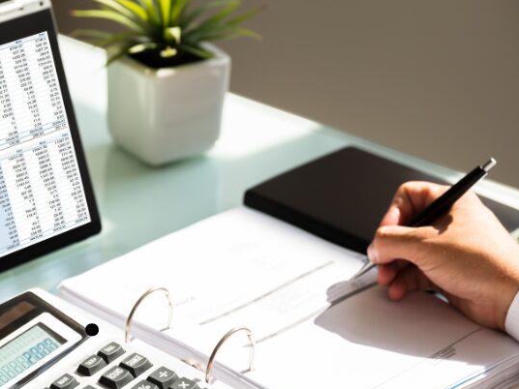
In reality, the black pen at x=442, y=204 is 1cm wide.
From the look of it, the black pen at x=442, y=204 is 113cm from the camera.
The Euclidean distance from the tablet case at x=352, y=196 to the black pen at x=442, y=204 measures 10cm.
The open binder page sits 107cm from the camera.
